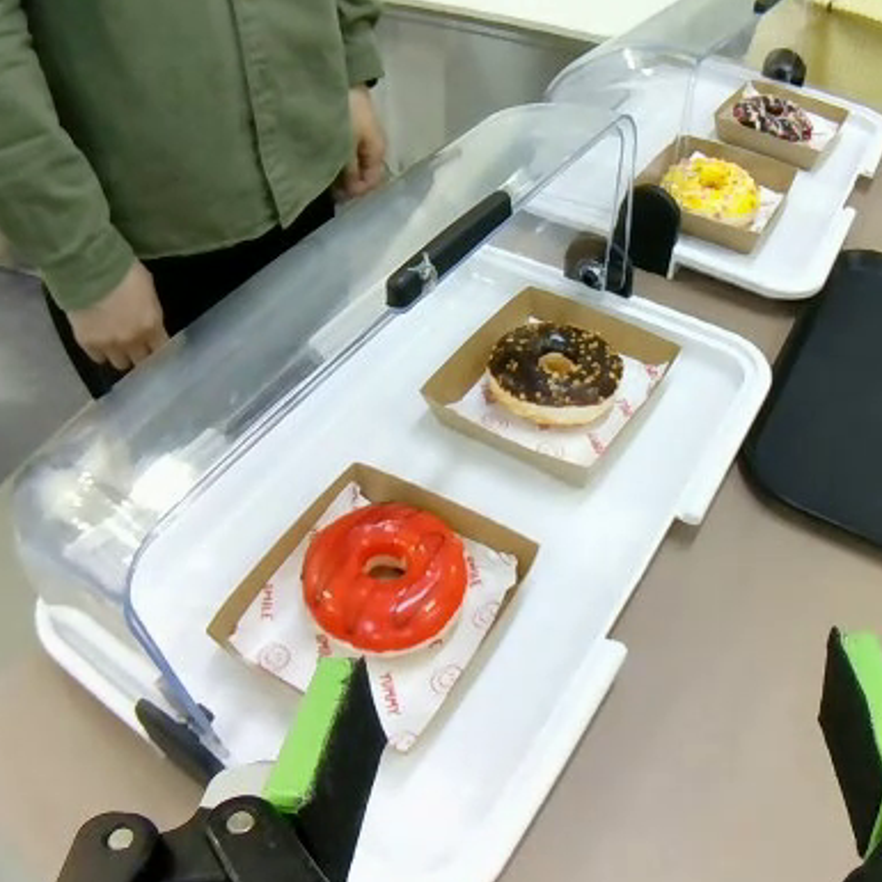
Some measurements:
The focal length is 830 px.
(1) Ranking the objects by how close they appear to the image's bottom edge, closest first, does the yellow donut @ [715, 189] rank above the red donut @ [395, 612]?
A. no
B. yes
Solution: A
(2) A person facing toward the camera: which side of the red donut @ [395, 612] is the yellow donut @ [715, 189] on for them, right or left?
A. left
B. right
Solution: A
(3) Which wording, farther from or closer to, turns 'the red donut @ [395, 612] is ___ the lens than the yellow donut @ [715, 189]' into an incorrect statement?
A. closer to
B. farther from
Solution: B
(4) If the red donut @ [395, 612] were turned to face toward the yellow donut @ [715, 189], which way would it face in the image, right or left?
A. right
B. left
Solution: A
(5) Considering only the red donut @ [395, 612] and the yellow donut @ [715, 189], is the red donut @ [395, 612] in the foreground or the background?
A. the foreground
B. the background
Solution: A
